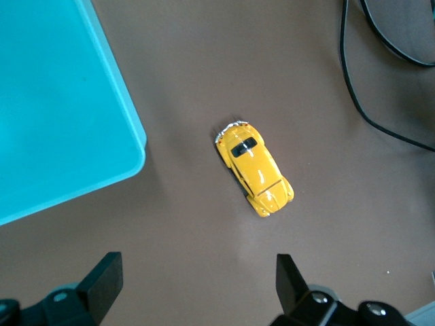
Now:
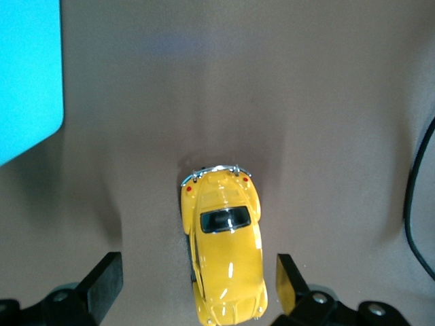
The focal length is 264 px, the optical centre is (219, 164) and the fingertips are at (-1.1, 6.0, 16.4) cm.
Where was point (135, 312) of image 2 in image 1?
[223, 228]
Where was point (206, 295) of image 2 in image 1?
[254, 192]
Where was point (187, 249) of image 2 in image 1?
[234, 177]
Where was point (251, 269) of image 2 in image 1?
[270, 168]
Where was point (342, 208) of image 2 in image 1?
[314, 119]
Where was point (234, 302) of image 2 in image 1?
[271, 191]
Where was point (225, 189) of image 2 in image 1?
[238, 134]
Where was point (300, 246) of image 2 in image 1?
[300, 152]
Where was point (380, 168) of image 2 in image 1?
[324, 85]
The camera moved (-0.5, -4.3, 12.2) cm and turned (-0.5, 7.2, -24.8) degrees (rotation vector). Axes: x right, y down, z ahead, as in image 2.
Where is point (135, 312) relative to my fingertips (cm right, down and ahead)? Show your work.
In image 1: (223, 228)
Lens distortion: small
Corrected for the turn = (223, 228) rotated by (0.5, -7.2, 24.8) degrees = (164, 215)
Shift in y = 215 - 312 = -97 px
Pixels from centre = 215 - 164 = 51 px
Depth = (focal length * move down - pixels from centre * move ahead) / shift = (264 * (-4.3) - 51 * 12.2) / (-97) = (-1135.2 - 622.2) / (-97) = -1757.4 / (-97) = 18.1 cm
Right of the camera ~ -5.8 cm
Down from the camera ~ 10.3 cm
Offset = (right, down, depth) - fingertips = (-5.8, 10.3, 18.1) - (-1.1, 6.0, 16.4) = (-4.7, 4.3, 1.7) cm
If I closed now, would that point be between the fingertips? no
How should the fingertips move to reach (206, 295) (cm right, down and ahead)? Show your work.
In image 1: (254, 192)
Lens distortion: small
Corrected for the turn = (254, 192) rotated by (0.5, -7.2, 24.8) degrees = (207, 195)
Shift in y = 195 - 295 = -100 px
Pixels from centre = 195 - 164 = 31 px
Depth = (focal length * move down - pixels from centre * move ahead) / shift = (264 * (-4.3) - 31 * 12.2) / (-100) = (-1135.2 - 378.2) / (-100) = -1513.4 / (-100) = 15.1 cm
Right of the camera = (x - centre x) * depth / focal length = (206 - 219) * 15.1 / 264 = -0.7 cm
Down from the camera = (y - centre y) * depth / focal length = (295 - 164) * 15.1 / 264 = 7.5 cm
Offset = (right, down, depth) - fingertips = (-0.7, 7.5, 15.1) - (-1.1, 6.0, 16.4) = (0.4, 1.5, -1.3) cm
If I closed now, would that point be between the fingertips? maybe
